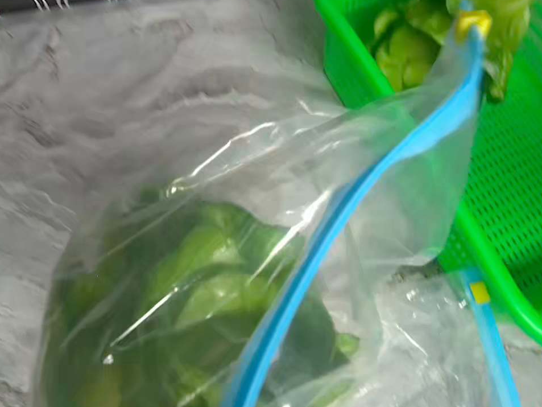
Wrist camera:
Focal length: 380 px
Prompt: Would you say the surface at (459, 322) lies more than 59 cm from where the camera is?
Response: no

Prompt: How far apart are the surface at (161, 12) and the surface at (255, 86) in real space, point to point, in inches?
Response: 5.7

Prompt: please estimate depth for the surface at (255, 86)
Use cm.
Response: 42.4

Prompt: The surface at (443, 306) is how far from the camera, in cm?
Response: 35.8

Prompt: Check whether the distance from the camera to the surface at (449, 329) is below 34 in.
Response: yes

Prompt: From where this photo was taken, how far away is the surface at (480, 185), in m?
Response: 0.406

